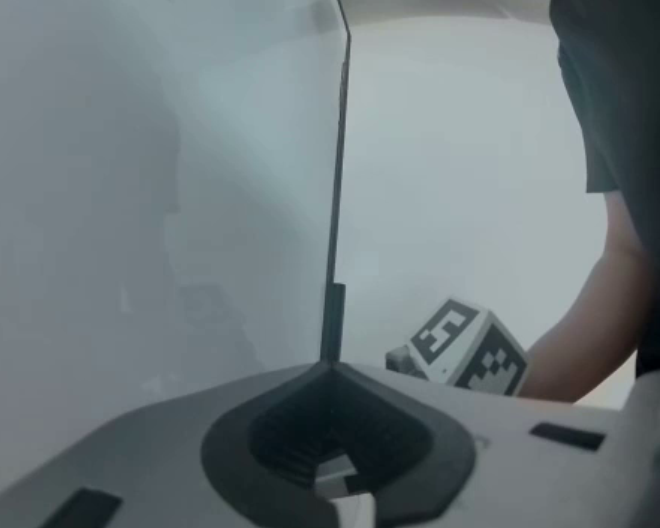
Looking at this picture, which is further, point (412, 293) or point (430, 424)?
point (412, 293)

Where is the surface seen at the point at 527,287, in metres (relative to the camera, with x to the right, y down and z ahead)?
(0.567, 0.076, 0.528)

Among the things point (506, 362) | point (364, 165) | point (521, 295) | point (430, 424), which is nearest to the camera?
point (430, 424)

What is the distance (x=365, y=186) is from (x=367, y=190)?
1.8cm

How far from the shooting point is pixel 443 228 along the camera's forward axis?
2.028 feet

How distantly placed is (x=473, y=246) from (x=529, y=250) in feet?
0.611

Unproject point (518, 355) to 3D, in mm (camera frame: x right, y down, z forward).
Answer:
(129, 65, 124)

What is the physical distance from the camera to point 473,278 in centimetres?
57.0

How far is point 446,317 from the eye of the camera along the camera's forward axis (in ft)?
0.548

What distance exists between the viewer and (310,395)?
0.089 metres

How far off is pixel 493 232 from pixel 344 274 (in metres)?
0.464

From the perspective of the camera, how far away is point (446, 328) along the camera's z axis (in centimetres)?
15.7

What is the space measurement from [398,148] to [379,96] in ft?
0.981

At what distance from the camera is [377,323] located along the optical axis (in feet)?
1.968

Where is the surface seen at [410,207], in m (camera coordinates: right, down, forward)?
(0.246, -0.172, 0.651)

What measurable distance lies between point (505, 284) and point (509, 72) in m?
1.051

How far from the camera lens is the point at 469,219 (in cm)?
60.7

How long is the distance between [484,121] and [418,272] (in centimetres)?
65.7

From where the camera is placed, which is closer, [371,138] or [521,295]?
[521,295]

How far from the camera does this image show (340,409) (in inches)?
3.90

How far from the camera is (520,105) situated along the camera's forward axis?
64.6 cm

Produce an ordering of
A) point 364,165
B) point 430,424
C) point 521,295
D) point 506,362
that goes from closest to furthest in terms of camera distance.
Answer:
point 430,424
point 506,362
point 521,295
point 364,165

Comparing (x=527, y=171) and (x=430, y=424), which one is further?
(x=527, y=171)
